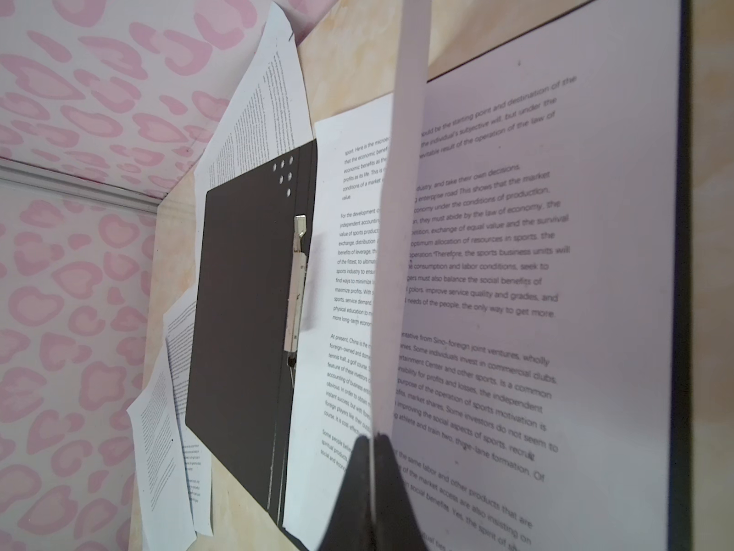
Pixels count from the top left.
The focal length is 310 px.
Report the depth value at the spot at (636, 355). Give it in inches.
4.4 inches
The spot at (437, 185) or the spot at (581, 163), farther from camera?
the spot at (437, 185)
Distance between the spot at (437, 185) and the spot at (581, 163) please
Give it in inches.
2.8 inches
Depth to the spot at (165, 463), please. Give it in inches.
18.6 inches
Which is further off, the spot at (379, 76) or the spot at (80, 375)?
the spot at (80, 375)
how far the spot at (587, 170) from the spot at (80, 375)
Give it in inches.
34.2 inches
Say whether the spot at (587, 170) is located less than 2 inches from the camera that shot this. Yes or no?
no
